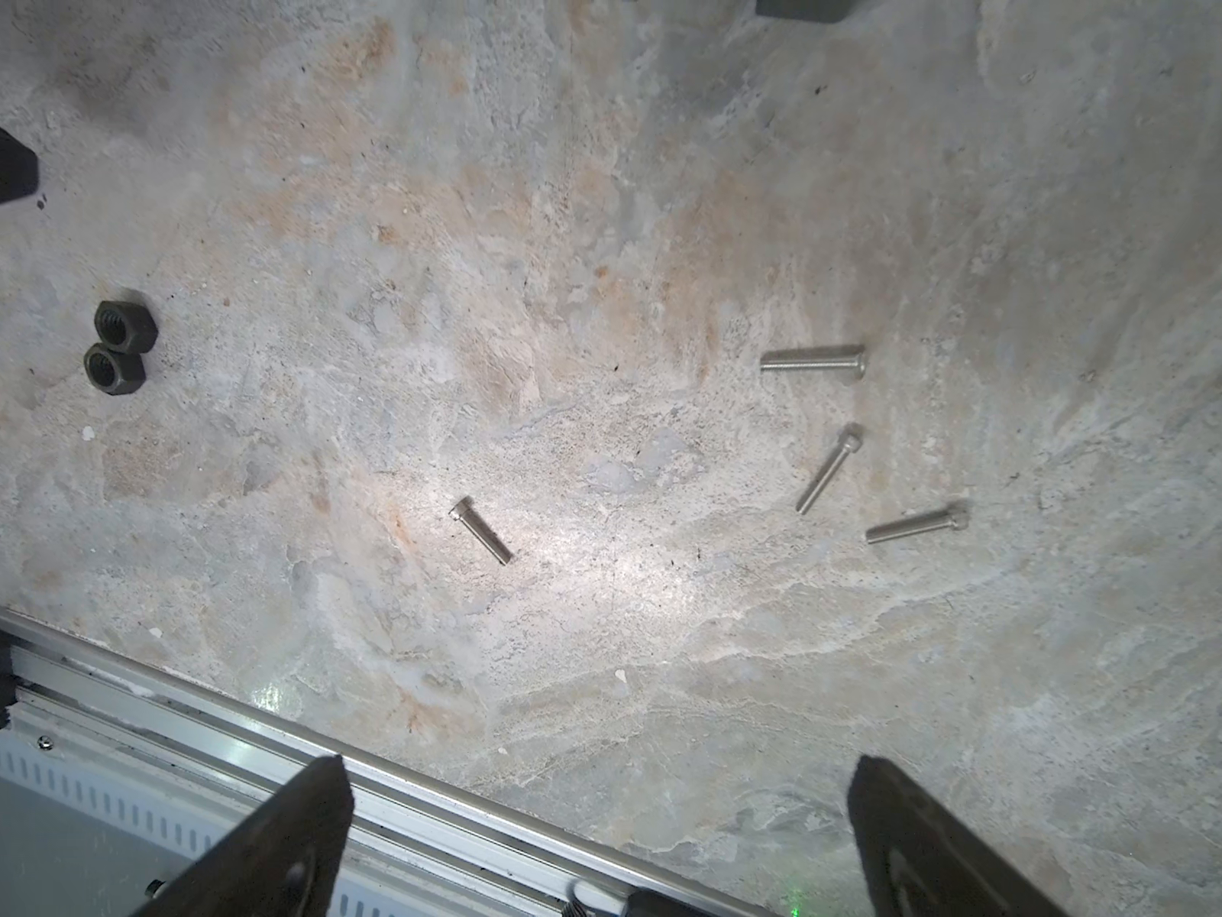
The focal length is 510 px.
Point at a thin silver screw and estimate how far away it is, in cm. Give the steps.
Position in the image: (817, 358)
Edge pixels: (760, 363), (864, 363)
Span in the image = 864 - 760 = 104 px
Actual span ≈ 3.7 cm
Distance = focal length · actual span / span in the image = 510 · 3.7 / 104 = 18.1 cm
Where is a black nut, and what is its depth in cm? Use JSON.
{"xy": [125, 322], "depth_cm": 23.8}
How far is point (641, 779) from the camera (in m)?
0.265
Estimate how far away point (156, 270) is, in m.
0.240
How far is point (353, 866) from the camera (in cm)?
31.8
